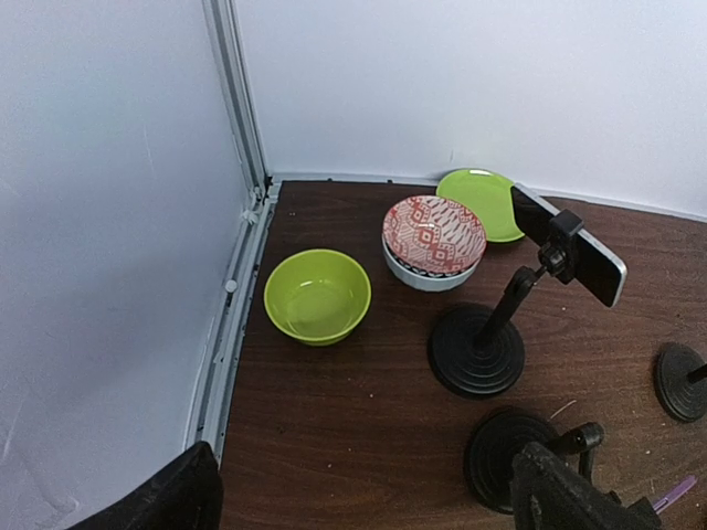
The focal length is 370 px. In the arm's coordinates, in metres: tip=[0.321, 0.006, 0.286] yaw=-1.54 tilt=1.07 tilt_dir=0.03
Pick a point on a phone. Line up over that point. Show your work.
Phone: at (600, 271)
Spot straight below the gripper: (366, 502)
Offset right in the picture ≈ 0.202 m
Offset up in the picture ≈ 0.160 m
Picture right, in the arm's axes = (cos(yaw), sin(yaw)) = (cos(-1.54), sin(-1.54)) = (0.031, -1.000)
Picture up, in the arm's axes = (-sin(yaw), cos(yaw)) = (1.000, 0.031)
Move = offset right × picture right + offset up × picture up = 0.202 × (0.031, -1.000) + 0.160 × (1.000, 0.031) = (0.166, -0.197) m
Goal = tip + move = (0.321, 0.006) + (0.166, -0.197) = (0.487, -0.191) m
Length of the move = √(0.166² + (-0.197)²) = 0.258 m
Lined up before the move (within 0.02 m)? 0.258 ≥ 0.02, so no
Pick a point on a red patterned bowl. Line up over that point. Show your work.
Red patterned bowl: at (433, 232)
Spot straight below the gripper: (366, 502)
Offset right in the picture ≈ 0.083 m
Offset up in the picture ≈ 0.308 m
Picture right, in the arm's axes = (cos(yaw), sin(yaw)) = (cos(-1.54), sin(-1.54)) = (0.031, -1.000)
Picture up, in the arm's axes = (-sin(yaw), cos(yaw)) = (1.000, 0.031)
Move = offset right × picture right + offset up × picture up = 0.083 × (0.031, -1.000) + 0.308 × (1.000, 0.031) = (0.311, -0.073) m
Goal = tip + move = (0.321, 0.006) + (0.311, -0.073) = (0.632, -0.067) m
Length of the move = √(0.311² + (-0.073)²) = 0.319 m
Lined up before the move (within 0.02 m)? 0.319 ≥ 0.02, so no
